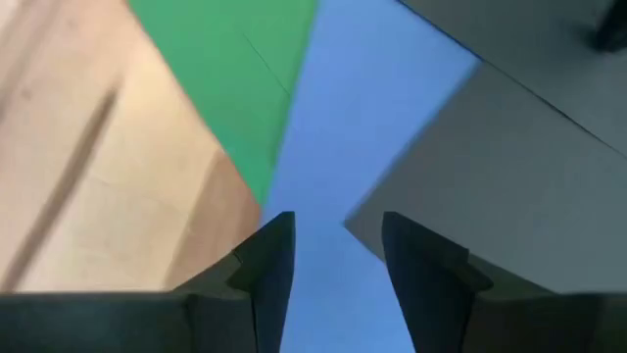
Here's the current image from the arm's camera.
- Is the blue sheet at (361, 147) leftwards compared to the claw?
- No.
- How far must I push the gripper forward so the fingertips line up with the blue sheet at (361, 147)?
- 48 millimetres.
